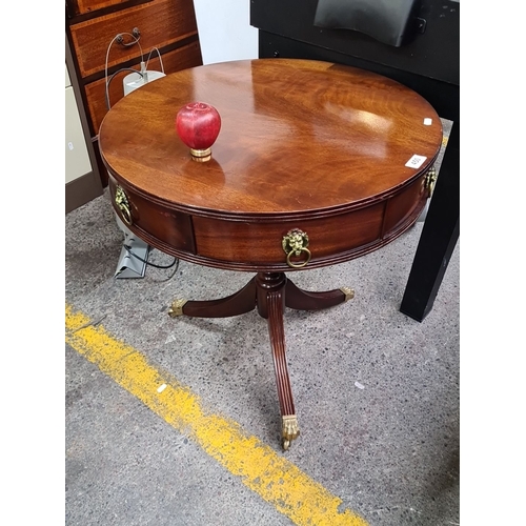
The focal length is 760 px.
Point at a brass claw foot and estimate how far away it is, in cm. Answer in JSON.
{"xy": [289, 430], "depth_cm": 156.3}
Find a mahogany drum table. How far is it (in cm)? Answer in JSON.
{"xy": [272, 179], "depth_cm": 129.9}
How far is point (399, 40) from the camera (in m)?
1.484
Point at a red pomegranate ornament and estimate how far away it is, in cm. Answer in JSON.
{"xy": [198, 128], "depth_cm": 129.7}
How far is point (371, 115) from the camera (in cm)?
143.9
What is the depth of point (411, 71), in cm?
153.2
